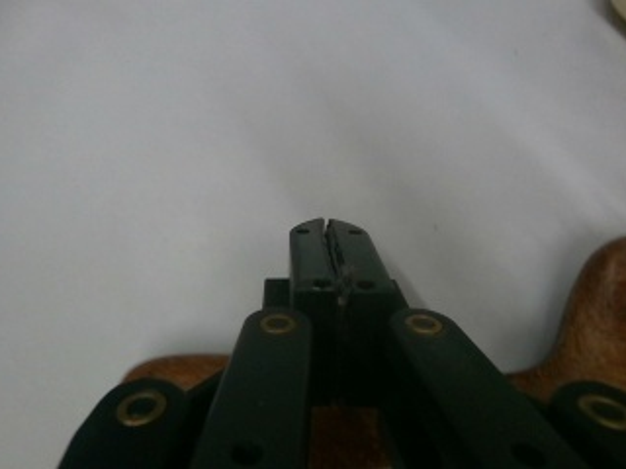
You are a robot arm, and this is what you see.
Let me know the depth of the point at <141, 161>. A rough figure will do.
Approx. 0.14 m

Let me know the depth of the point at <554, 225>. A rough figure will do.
Approx. 0.13 m

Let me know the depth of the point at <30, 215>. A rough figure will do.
Approx. 0.13 m

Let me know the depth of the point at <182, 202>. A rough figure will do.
Approx. 0.13 m

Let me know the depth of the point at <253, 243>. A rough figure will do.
Approx. 0.13 m

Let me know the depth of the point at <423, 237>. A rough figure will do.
Approx. 0.13 m

